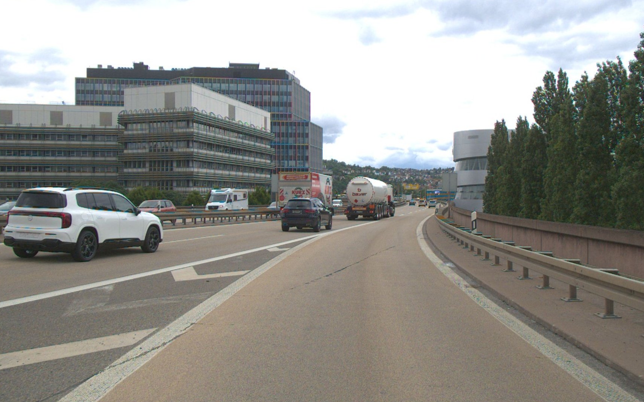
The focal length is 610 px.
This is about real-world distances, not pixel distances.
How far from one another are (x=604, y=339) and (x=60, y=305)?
23.1 feet

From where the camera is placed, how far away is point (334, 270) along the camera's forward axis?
13954 millimetres

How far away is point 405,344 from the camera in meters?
6.79

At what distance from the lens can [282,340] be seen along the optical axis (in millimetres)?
6823

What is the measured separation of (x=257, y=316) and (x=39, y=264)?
25.0 feet

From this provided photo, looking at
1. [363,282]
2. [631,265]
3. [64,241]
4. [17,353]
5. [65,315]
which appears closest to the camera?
[17,353]

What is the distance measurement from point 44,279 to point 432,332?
7491mm

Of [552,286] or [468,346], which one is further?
[552,286]

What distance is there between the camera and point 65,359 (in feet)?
18.9

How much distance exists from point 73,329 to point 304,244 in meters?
14.6

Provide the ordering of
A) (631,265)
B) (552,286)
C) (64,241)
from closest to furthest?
1. (631,265)
2. (552,286)
3. (64,241)

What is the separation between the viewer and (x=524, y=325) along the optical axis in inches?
315

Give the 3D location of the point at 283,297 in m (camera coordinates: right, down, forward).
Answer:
(-0.63, 1.50, 9.88)

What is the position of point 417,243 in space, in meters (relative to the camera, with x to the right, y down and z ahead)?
(3.54, 1.52, 22.35)

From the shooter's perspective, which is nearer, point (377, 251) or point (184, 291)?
point (184, 291)

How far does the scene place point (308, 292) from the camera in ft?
34.4

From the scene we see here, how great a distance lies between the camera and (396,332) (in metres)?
7.34

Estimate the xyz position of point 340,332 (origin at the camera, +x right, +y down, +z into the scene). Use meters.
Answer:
(0.22, 1.50, 7.23)

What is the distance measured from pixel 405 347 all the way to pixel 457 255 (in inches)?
437

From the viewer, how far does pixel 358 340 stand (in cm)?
687

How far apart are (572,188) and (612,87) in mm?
11386

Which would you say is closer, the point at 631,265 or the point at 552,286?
the point at 631,265

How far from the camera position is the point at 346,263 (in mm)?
15411
